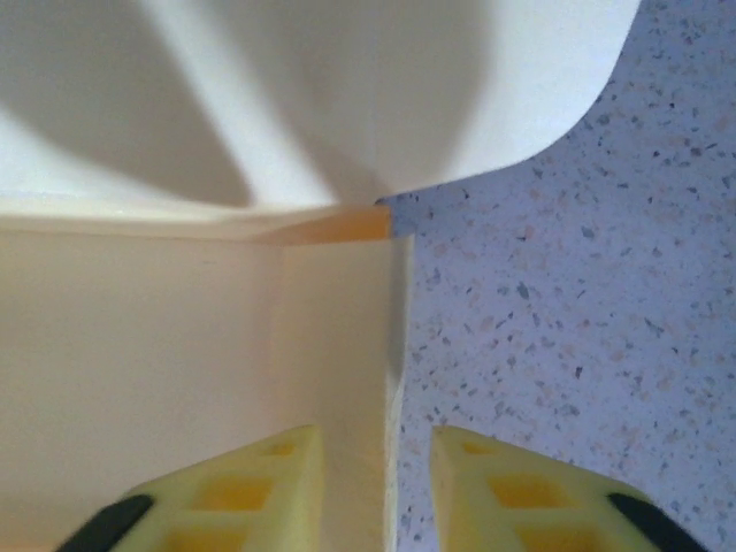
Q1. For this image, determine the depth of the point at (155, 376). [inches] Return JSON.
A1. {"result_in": 5.6}

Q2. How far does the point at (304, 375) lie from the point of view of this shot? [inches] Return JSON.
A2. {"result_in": 5.5}

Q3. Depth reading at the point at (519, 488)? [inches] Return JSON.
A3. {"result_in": 2.8}

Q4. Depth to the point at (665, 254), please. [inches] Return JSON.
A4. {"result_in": 5.3}

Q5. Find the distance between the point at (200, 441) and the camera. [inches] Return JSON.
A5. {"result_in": 5.6}

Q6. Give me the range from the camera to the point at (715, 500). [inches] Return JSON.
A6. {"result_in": 5.2}

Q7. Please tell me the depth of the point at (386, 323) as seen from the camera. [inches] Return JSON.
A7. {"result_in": 5.4}

